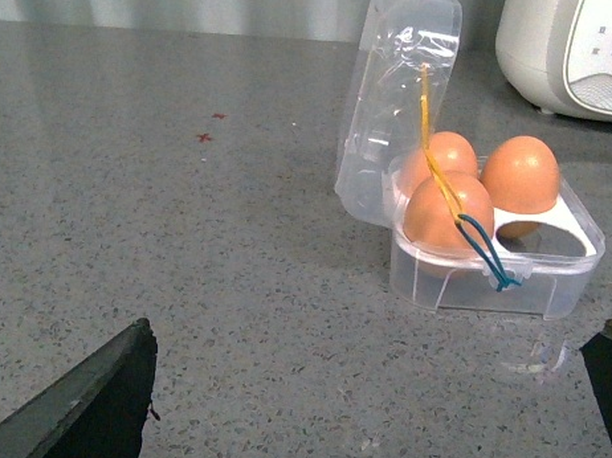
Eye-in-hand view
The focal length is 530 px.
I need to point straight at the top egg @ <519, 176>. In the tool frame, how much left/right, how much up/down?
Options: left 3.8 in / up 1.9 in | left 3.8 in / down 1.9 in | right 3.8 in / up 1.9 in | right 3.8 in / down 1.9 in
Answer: right 3.8 in / down 1.9 in
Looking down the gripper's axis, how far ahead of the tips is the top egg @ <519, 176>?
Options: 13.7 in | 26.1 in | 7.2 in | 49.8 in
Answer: 7.2 in
